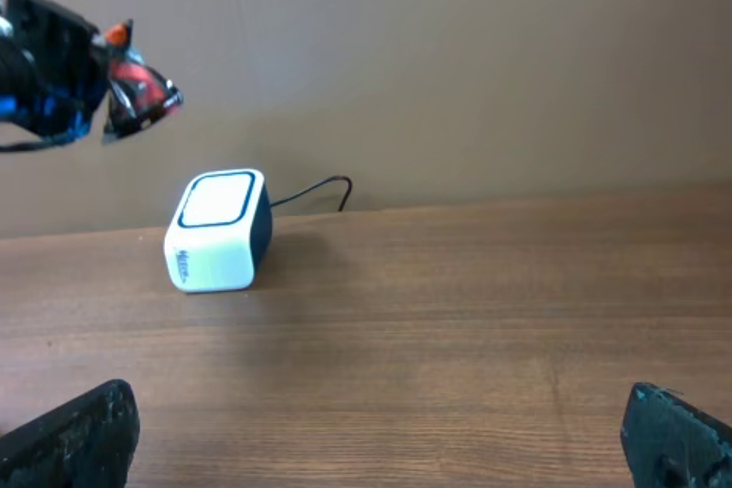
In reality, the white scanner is 10.1cm wide.
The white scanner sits 49.0cm from the camera.
